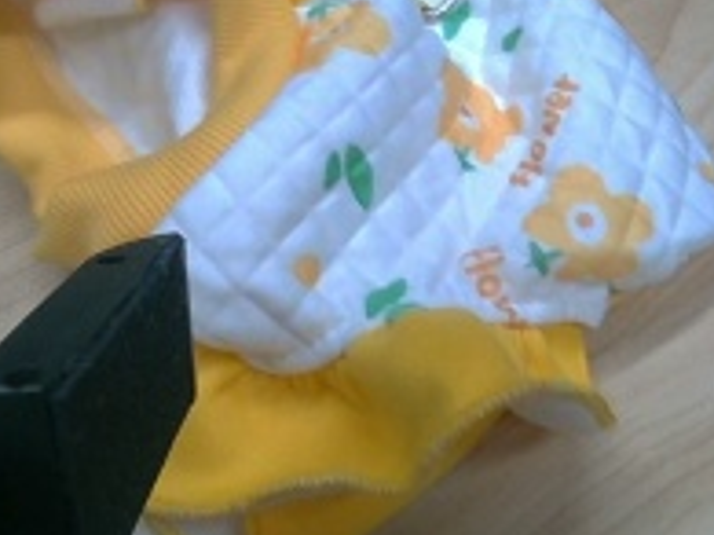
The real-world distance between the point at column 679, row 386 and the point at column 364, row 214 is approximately 8.4 cm.
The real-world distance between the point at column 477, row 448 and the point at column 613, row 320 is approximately 4.7 cm.
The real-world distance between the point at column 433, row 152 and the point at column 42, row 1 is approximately 10.2 cm.
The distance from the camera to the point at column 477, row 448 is 17.6 cm.
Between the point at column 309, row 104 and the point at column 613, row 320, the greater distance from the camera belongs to the point at column 613, row 320.
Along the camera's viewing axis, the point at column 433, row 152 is 18.1 cm out.
